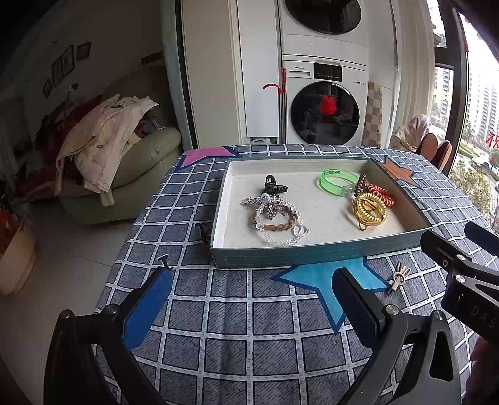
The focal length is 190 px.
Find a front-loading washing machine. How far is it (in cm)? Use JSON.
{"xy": [326, 92], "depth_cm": 101.9}
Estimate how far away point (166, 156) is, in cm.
88.7
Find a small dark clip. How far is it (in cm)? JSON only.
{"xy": [271, 189], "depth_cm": 29.4}
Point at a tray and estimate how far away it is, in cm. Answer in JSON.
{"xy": [335, 236], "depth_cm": 22.8}
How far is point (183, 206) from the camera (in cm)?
31.1
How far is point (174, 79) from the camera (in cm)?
82.6
